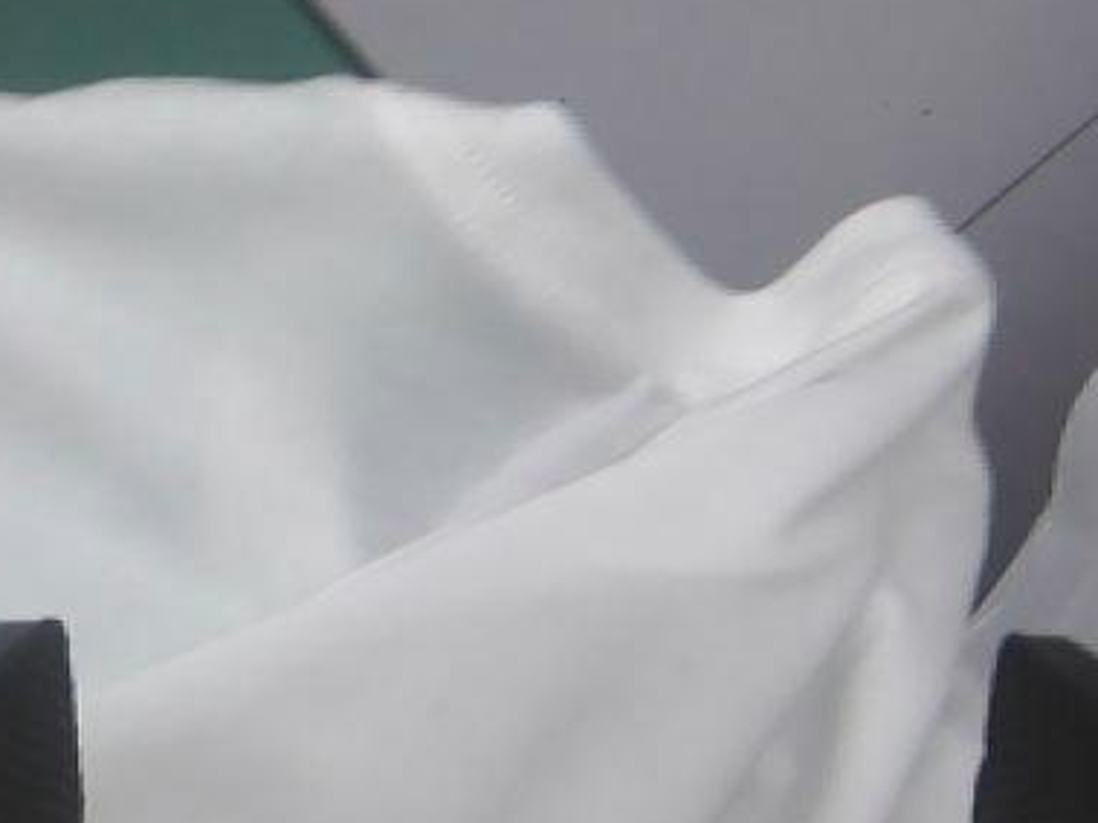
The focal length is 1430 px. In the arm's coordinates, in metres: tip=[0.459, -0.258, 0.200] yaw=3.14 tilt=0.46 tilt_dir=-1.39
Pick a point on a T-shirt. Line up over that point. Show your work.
T-shirt: at (459, 592)
Spot straight below the gripper: (586, 601)
Error right in the image ≈ -0.022 m
Error up in the image ≈ 0.001 m
Image right, in the arm's axes = (cos(yaw), sin(yaw)) = (cos(3.14), sin(3.14)) = (-1.000, 0.002)
Image up, in the arm's axes = (-sin(yaw), cos(yaw)) = (-0.002, -1.000)
Move = error right · image right + error up · image up = -0.022 · (-1.000, 0.002) + 0.001 · (-0.002, -1.000) = (0.022, -0.001) m
Target = tip + move = (0.459, -0.258) + (0.022, -0.001) = (0.481, -0.259) m
Length of the move = √(0.022² + (-0.001)²) = 0.022 m
Lined up before moving (within 0.02 m)? 0.022 ≥ 0.02, so no
